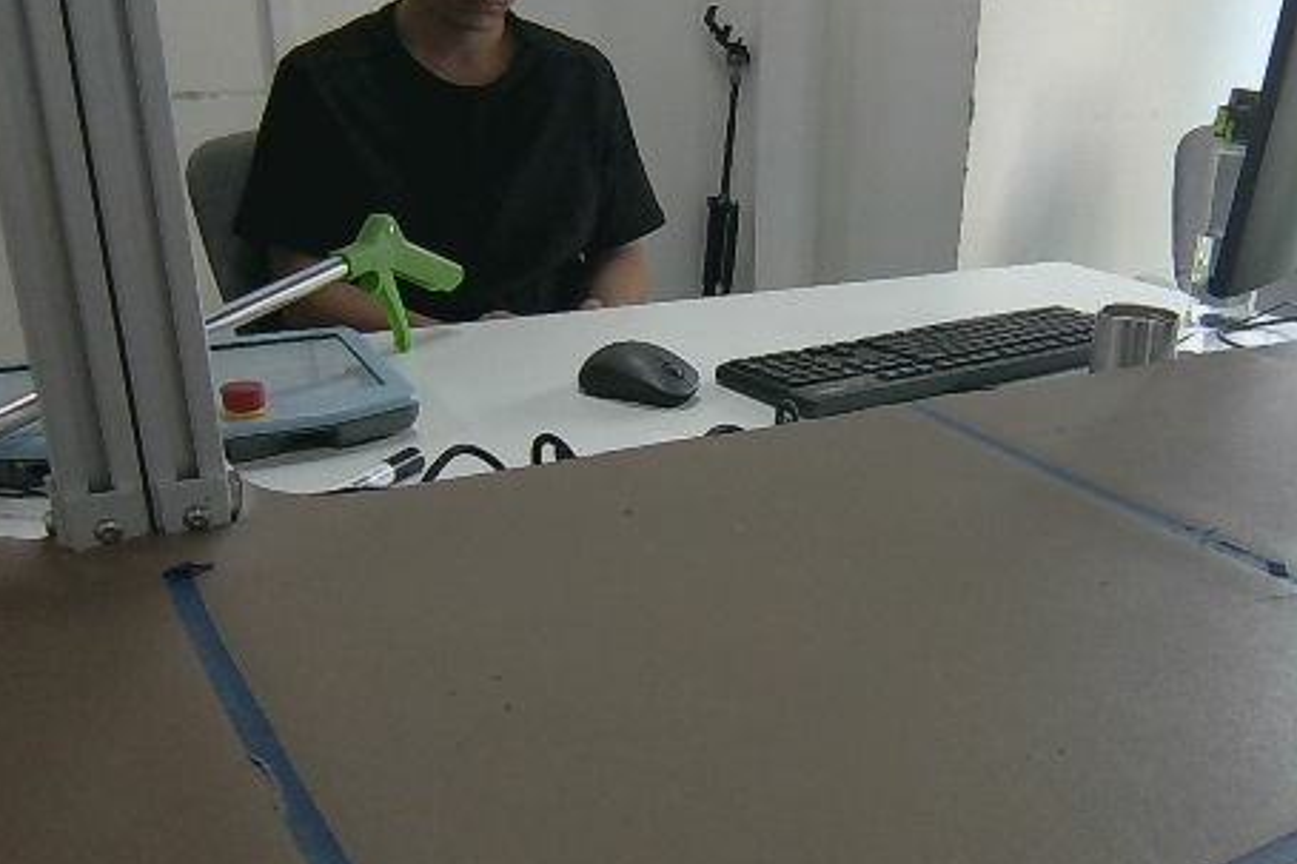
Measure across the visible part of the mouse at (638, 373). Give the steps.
Actual size ≈ 10.0 cm
Opposite edges: (581, 366), (700, 381)
Apparent size = √((700 - 581)² + (381 - 366)²) = 120 px
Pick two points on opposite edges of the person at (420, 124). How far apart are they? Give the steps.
Actual size ≈ 46.0 cm
Opposite edges: (260, 124), (631, 124)
Apparent size = 631 - 260 = 371 px
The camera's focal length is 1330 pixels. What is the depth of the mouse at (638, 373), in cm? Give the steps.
Depth = focal length · actual size / apparent size = 1330 · 10.0 / 120 = 110.8 cm
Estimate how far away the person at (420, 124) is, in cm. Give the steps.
Depth = focal length · actual size / apparent size = 1330 · 46.0 / 371 = 164.9 cm
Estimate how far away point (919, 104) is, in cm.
228.0
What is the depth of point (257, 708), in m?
0.431
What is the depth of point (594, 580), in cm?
53.2
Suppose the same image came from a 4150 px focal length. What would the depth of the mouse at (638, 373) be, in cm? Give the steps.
Depth = focal length · actual size / apparent size = 4150 · 10.0 / 120 = 345.8 cm
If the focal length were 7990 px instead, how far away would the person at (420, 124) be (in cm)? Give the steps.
Depth = focal length · actual size / apparent size = 7990 · 46.0 / 371 = 990.7 cm
